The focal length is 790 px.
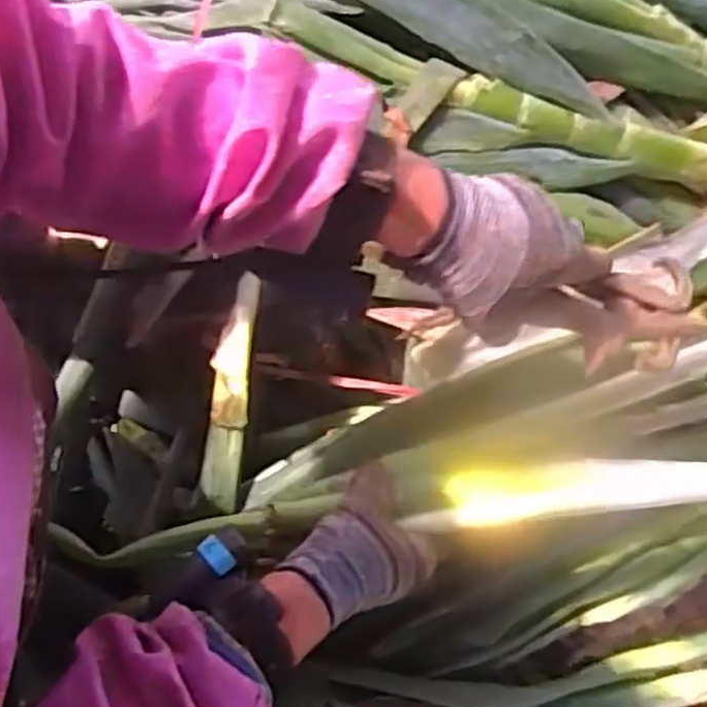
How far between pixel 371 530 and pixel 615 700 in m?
0.340

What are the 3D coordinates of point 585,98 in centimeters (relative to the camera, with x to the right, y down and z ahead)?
(17.1, -18.8, 59.6)

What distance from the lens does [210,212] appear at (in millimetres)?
387

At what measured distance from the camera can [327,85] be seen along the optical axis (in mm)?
399

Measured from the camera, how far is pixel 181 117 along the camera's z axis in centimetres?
36.8

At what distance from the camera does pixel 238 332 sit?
62.4 cm

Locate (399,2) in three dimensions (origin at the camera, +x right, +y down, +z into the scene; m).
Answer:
(0.033, -0.255, 0.579)

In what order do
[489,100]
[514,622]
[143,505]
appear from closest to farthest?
[489,100], [514,622], [143,505]

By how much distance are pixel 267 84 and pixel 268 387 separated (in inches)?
16.32

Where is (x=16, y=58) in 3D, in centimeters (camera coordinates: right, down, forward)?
(-14.0, -12.2, 32.3)

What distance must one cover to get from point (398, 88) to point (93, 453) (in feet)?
1.462

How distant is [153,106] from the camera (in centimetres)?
36.0

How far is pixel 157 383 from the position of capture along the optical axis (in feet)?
2.531

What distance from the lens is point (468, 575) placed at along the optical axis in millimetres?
662

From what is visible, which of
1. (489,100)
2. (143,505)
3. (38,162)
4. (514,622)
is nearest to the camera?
(38,162)

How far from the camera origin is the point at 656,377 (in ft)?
1.853

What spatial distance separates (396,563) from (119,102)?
0.316 m

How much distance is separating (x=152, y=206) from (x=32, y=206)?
2.38 inches

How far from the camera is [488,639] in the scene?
0.660 metres

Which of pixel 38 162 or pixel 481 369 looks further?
pixel 481 369

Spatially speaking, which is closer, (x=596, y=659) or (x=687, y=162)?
(x=687, y=162)

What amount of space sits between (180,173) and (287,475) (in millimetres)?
333
